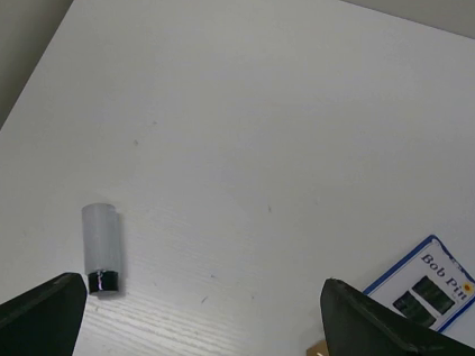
(1) How big is the gap between the gripper tips and the black cap at (103,283) (millimeters)? Just the number.
Solution: 301
